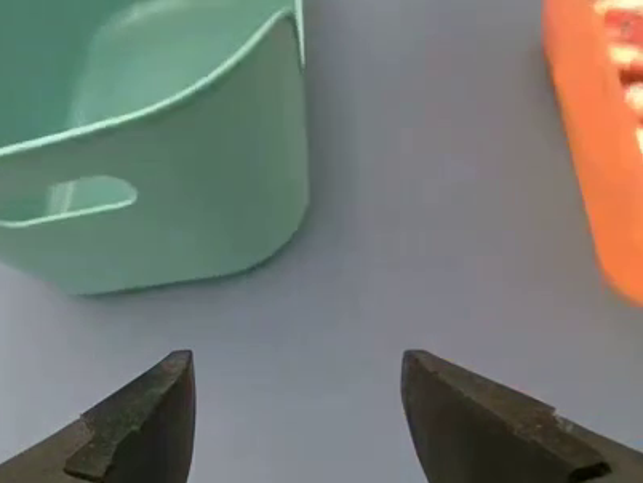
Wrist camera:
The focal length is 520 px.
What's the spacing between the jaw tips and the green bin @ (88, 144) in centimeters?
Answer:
9.8 centimetres
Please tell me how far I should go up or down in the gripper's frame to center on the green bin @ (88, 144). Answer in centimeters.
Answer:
up by 4.4 centimetres
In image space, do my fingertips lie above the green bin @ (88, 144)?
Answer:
no
